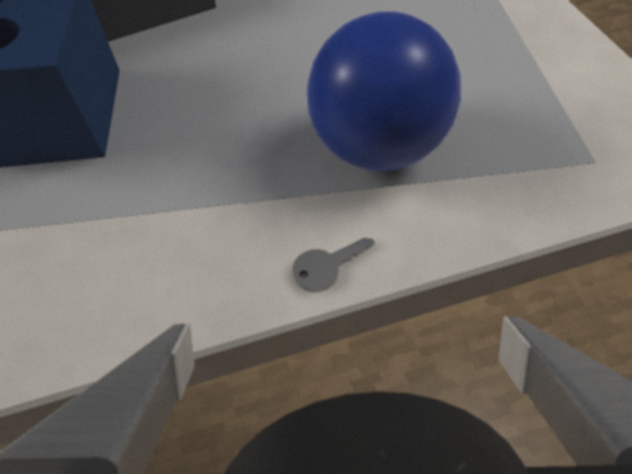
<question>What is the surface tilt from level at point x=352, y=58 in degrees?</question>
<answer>around 36°</answer>
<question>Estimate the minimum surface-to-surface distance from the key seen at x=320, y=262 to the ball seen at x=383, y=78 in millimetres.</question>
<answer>around 30 millimeters</answer>
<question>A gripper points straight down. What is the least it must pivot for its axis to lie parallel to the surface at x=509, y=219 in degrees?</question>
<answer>around 90°</answer>
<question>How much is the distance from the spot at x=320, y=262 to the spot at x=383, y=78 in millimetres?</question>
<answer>around 76 millimeters</answer>
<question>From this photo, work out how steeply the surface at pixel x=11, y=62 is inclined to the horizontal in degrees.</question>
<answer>around 1°</answer>
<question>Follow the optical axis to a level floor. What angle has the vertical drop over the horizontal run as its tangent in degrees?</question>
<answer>around 56°</answer>
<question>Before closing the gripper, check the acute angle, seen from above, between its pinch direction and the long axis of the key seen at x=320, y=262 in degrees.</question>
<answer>around 37°</answer>
